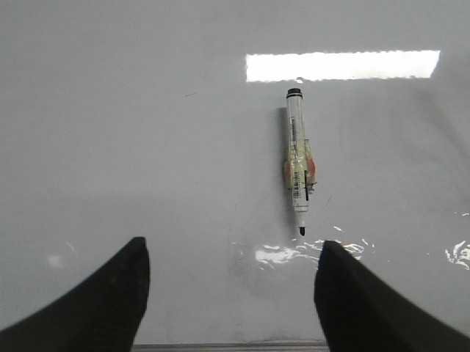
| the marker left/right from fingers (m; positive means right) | 0.06 |
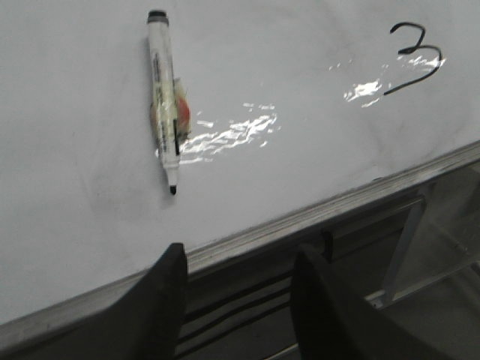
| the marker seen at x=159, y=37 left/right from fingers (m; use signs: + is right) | -0.06 |
